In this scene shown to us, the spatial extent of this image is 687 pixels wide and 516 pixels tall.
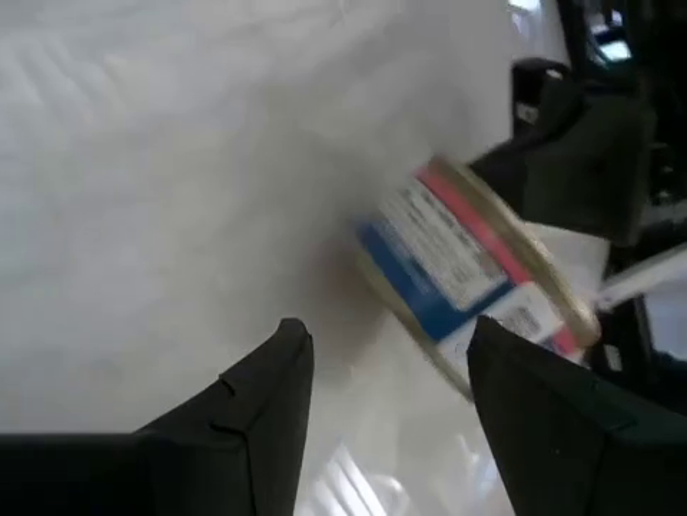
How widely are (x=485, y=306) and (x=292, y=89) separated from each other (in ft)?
0.343

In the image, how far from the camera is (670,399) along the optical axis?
64.9 centimetres

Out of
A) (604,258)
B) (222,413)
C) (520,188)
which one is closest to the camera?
(222,413)

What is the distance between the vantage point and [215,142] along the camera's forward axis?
14.5 centimetres

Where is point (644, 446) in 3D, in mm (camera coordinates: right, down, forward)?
(34, 21, 52)

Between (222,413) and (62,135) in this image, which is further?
(62,135)

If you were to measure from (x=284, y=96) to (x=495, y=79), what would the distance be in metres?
0.223

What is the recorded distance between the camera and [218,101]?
147mm

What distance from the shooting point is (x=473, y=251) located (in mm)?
141

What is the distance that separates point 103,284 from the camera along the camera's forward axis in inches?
4.53

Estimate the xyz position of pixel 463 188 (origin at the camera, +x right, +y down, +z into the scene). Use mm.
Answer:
(38, -22, 148)

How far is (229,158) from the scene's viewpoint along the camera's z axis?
0.485 feet

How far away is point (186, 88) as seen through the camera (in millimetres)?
138

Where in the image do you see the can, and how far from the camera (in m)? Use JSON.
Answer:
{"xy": [471, 273], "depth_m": 0.140}

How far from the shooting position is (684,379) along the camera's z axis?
63.7cm

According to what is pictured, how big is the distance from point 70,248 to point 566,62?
1.757 ft

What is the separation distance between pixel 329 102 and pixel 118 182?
0.319 ft

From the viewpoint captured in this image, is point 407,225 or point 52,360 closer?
point 52,360
